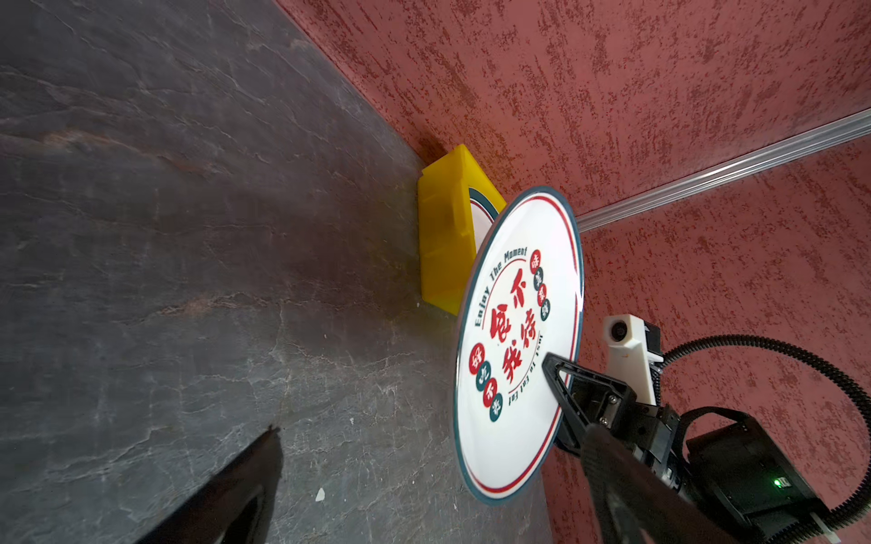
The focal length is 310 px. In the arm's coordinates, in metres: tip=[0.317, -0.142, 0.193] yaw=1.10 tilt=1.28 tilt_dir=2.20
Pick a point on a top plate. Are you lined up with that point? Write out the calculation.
Top plate: pixel (521, 308)
Spot straight below the gripper: (169, 464)
Error right in the image ~ 0.124 m
Error up in the image ~ 0.092 m
Image right, in the arm's axes = (cos(yaw), sin(yaw)) = (cos(1.10), sin(1.10)) = (0.454, 0.891)
Image up, in the arm's axes = (-sin(yaw), cos(yaw)) = (-0.891, 0.454)
Move = error right * image right + error up * image up = 0.124 * (0.454, 0.891) + 0.092 * (-0.891, 0.454) = (-0.026, 0.152) m
Target = tip + move = (0.317, -0.142) + (-0.026, 0.152) = (0.291, 0.010) m
Distance to move = sqrt((-0.026)**2 + 0.152**2) = 0.154 m
Lined up (within 0.02 m)? 0.154 >= 0.02, so no
